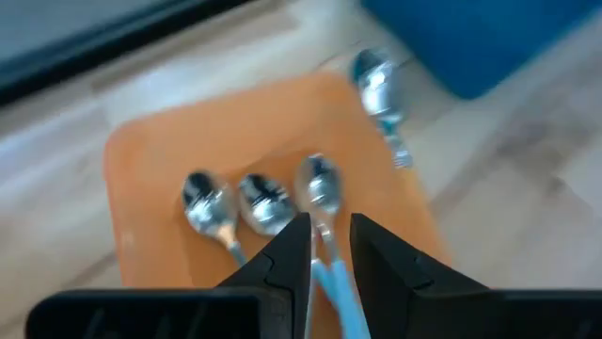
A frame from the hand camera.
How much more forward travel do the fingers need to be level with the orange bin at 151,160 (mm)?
Around 58mm.
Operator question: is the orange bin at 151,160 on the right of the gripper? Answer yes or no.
No.
